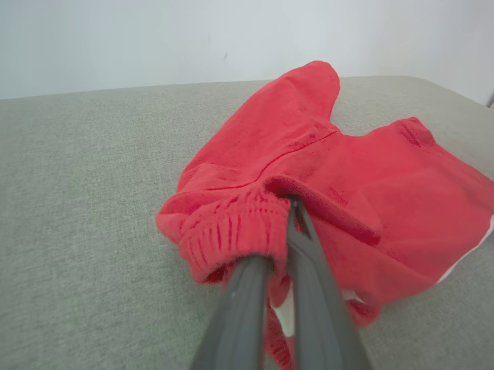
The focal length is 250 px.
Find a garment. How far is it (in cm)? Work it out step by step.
Pixel: (424, 217)
Opposite edges: (235, 112), (413, 294)
Size in the image = sqrt((413 - 235)^2 + (294 - 112)^2) = 255 px
Real size ≈ 20.3 cm
Distance = focal length * real size / size in the image = 250 * 20.3 / 255 = 19.9 cm
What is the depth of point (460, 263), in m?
0.20
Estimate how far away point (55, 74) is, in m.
0.43
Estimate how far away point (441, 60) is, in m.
0.84
